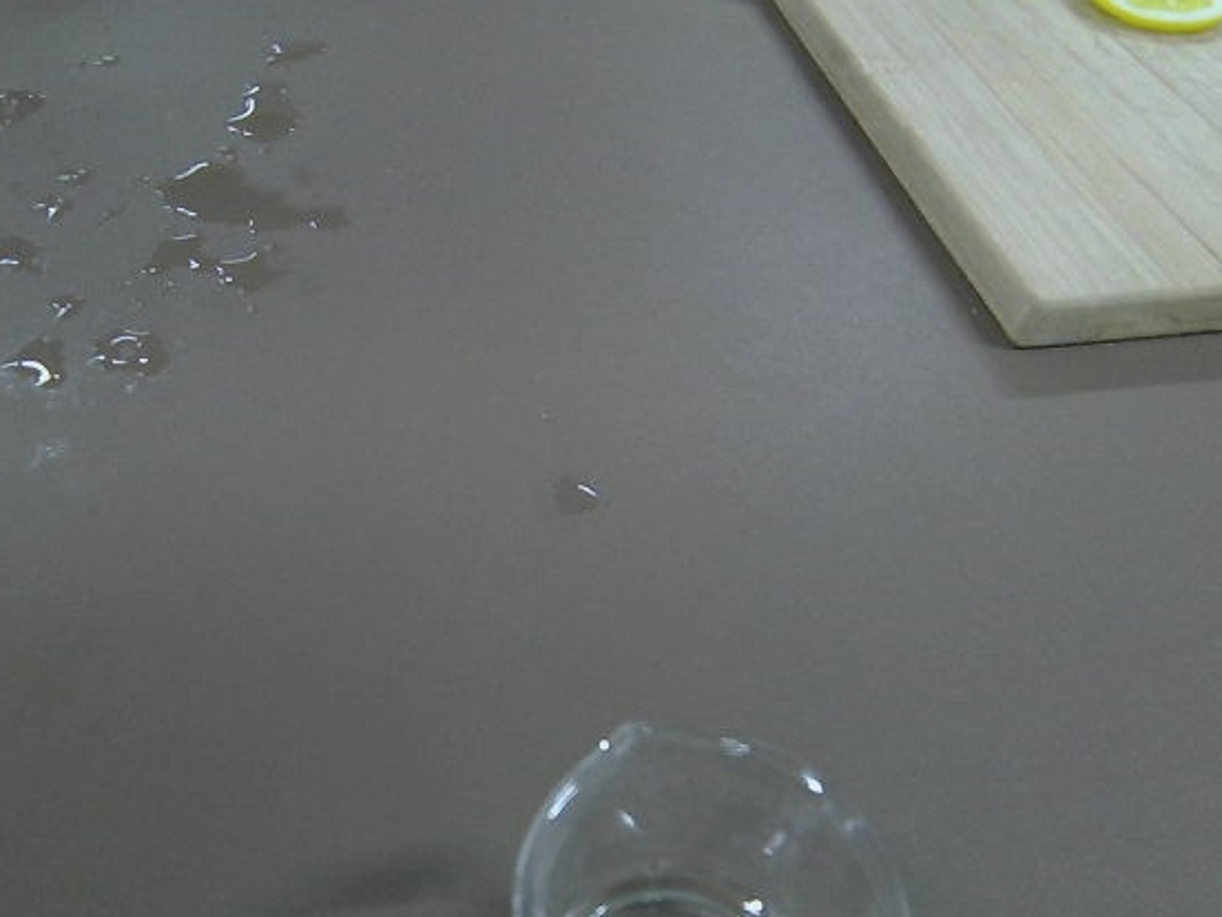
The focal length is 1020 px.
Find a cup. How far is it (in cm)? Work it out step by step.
Position in the image: (711, 911)
Opposite edges: (514, 891), (902, 891)
Apparent span = 902 - 514 = 388 px
Physical span ≈ 7.3 cm
Distance from the camera = focal length · physical span / apparent span = 1020 · 7.3 / 388 = 19.2 cm
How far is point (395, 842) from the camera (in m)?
0.198
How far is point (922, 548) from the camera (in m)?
0.249
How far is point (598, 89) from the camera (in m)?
0.400
